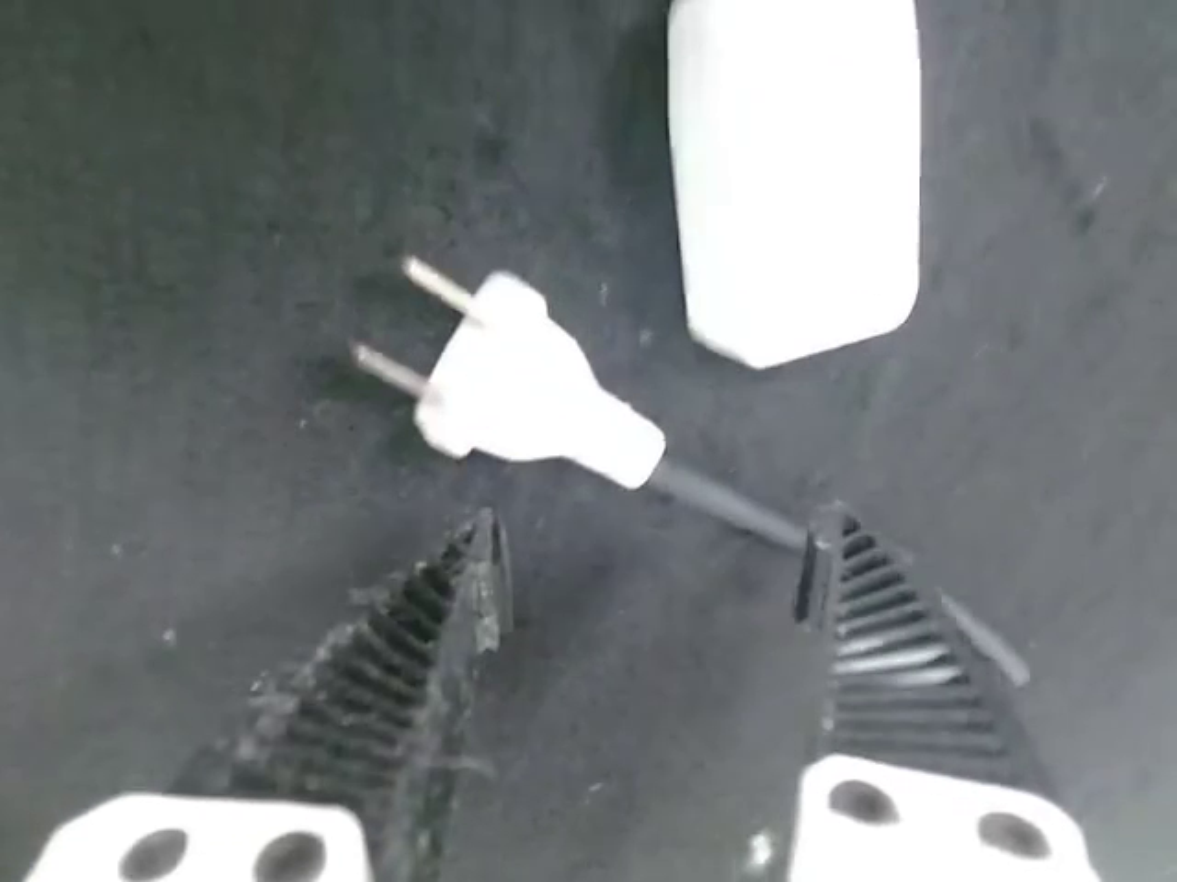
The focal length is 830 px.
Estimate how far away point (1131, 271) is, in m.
0.170
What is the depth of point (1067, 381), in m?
0.175
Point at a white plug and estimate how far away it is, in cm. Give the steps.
Pixel: (512, 394)
Edges: (439, 449), (567, 333)
Size in the image = sqrt((567 - 439)^2 + (449 - 333)^2) = 173 px
Actual size: about 2.6 cm
Distance from the camera = focal length * actual size / size in the image = 830 * 2.6 / 173 = 12.5 cm
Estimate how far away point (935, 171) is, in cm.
14.2
